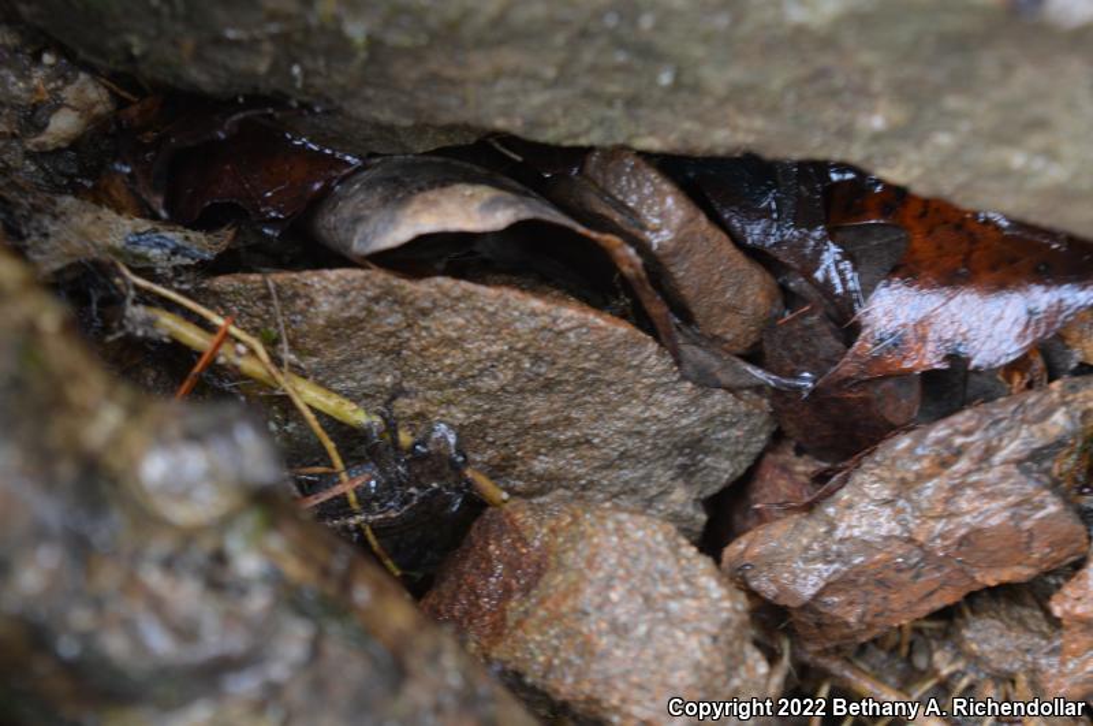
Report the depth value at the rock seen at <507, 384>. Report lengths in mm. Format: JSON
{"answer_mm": 267}
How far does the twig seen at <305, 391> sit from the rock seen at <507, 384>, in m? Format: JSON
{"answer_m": 0.037}
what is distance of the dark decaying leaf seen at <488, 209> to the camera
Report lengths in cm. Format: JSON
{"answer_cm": 24.8}
